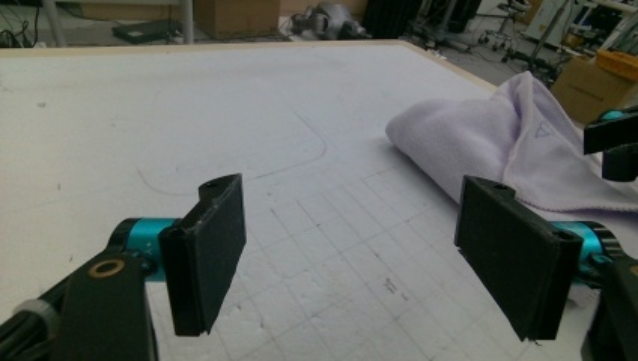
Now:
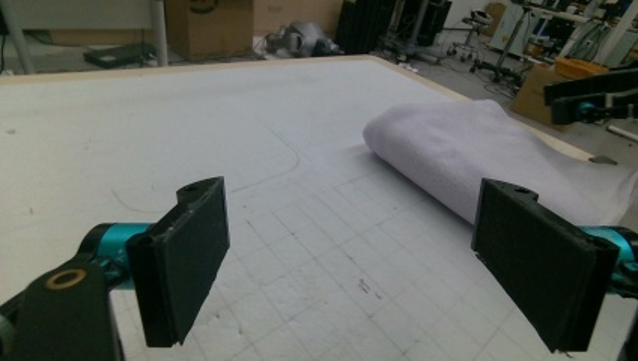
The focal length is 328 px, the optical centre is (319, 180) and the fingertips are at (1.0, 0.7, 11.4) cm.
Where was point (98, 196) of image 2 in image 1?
[123, 175]
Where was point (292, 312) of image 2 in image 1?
[315, 308]
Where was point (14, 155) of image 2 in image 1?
[43, 129]
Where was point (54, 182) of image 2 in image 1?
[81, 158]
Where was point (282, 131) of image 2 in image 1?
[309, 117]
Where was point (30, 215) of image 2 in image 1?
[57, 191]
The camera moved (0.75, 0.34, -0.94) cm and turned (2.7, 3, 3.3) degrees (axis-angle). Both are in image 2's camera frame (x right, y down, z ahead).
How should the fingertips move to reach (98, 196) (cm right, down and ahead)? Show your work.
Match in image 1: (123, 175)
Lens distortion: small
With the camera's turn undone = (123, 175) rotated by (-2.7, -3, -3.3) degrees = (99, 203)
Disparity in y = 203 - 196 = 7 px, too small to triangulate
Estimated depth ~ 21.0 cm
Right of the camera ~ -14.3 cm
Down from the camera ~ 1.0 cm
From the fingertips = (right, down, depth) - fingertips = (-14.3, 1.0, 21.0) - (1.0, 0.7, 11.4) = (-15.3, 0.3, 9.6) cm
Would the fingertips close on that exact spot? no
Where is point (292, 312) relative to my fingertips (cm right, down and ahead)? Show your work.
Match in image 1: (315, 308)
Lens distortion: small
With the camera's turn undone = (315, 308) rotated by (-2.7, -3, -3.3) degrees = (306, 327)
Disparity in y = 327 - 312 = 15 px
Pixels from centre = 327 - 180 = 147 px
Depth = (focal length * move down - pixels from centre * move ahead) / disparity = (328 * 0.34 - 147 * (-0.94)) / 15 = (111.52 - (-138.18)) / 15 = 249.7 / 15 = 16.6 cm
Right of the camera = (x - centre x) * depth / focal length = (292 - 319) * 16.6 / 328 = -1.4 cm
Down from the camera = (y - centre y) * depth / focal length = (312 - 180) * 16.6 / 328 = 6.7 cm
From the fingertips = (right, down, depth) - fingertips = (-1.4, 6.7, 16.6) - (1.0, 0.7, 11.4) = (-2.4, 6.0, 5.2) cm
Would the fingertips close on that exact spot? no
